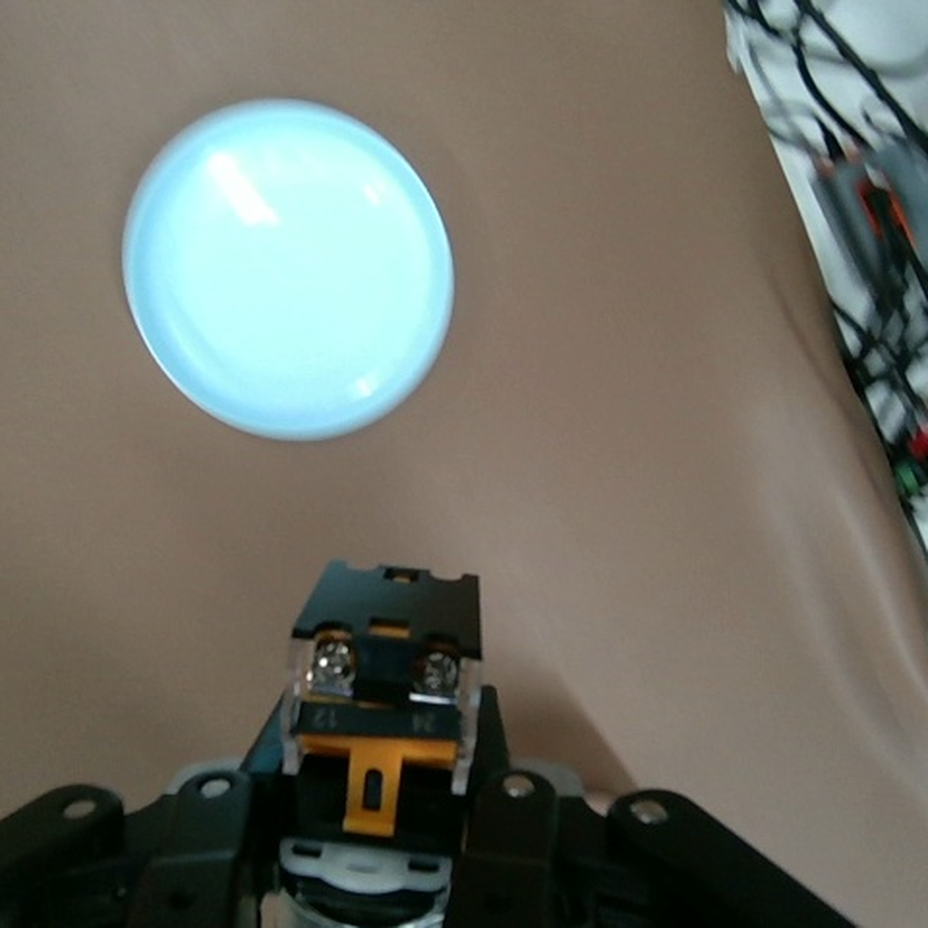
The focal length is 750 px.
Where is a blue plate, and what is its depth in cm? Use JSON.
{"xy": [287, 261], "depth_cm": 44.8}
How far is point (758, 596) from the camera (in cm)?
58.3
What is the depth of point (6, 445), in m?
0.437
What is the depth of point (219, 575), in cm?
48.3
